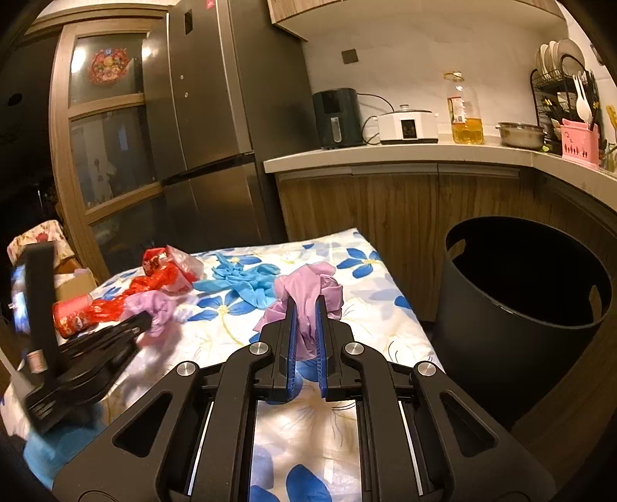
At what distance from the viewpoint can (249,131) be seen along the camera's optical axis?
0.802 metres

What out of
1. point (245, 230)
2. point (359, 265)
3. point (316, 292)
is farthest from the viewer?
point (245, 230)

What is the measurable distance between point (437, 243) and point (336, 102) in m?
0.775

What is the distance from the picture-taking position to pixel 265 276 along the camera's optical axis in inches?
12.46

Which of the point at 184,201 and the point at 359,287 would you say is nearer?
the point at 359,287

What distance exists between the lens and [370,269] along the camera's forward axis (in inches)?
14.07

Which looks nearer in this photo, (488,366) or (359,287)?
(488,366)

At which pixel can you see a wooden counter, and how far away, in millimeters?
[405, 158], 640 millimeters

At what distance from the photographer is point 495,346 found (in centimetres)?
12.2

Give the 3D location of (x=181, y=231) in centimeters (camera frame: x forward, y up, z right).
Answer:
(118.6, 7.6, -69.4)

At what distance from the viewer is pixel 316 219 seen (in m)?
0.905

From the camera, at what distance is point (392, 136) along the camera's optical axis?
2.752ft

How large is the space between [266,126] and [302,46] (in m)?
0.729

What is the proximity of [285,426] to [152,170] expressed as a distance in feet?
4.933

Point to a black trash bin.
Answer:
(521, 321)

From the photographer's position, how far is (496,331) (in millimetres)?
120

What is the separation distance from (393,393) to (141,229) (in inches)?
57.59

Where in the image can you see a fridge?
(216,128)

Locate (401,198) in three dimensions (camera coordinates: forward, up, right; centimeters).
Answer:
(71.2, 15.3, 31.4)

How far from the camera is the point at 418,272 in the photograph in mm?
787
